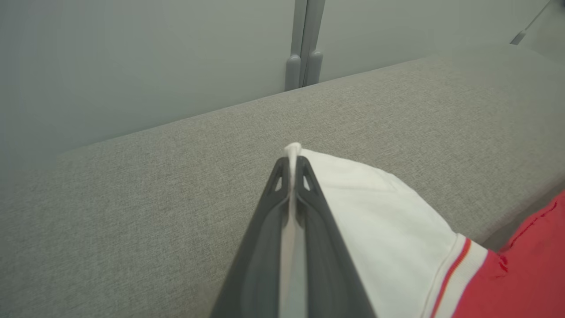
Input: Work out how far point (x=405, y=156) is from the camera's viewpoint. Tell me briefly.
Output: Looking through the camera, point (x=405, y=156) is about 22.2 cm away.
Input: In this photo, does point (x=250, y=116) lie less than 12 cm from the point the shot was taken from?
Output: nope
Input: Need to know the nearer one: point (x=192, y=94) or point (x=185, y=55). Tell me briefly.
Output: Point (x=192, y=94) and point (x=185, y=55) differ in depth, and the closer of them is point (x=185, y=55).
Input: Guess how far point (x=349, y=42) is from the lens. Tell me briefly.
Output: From where the picture was taken, point (x=349, y=42) is about 56.0 cm away.
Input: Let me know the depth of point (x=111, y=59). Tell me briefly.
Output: The camera sees point (x=111, y=59) at a depth of 38.1 cm.
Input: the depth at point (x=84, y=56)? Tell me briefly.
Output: The distance between the lens and point (x=84, y=56) is 35.8 cm.
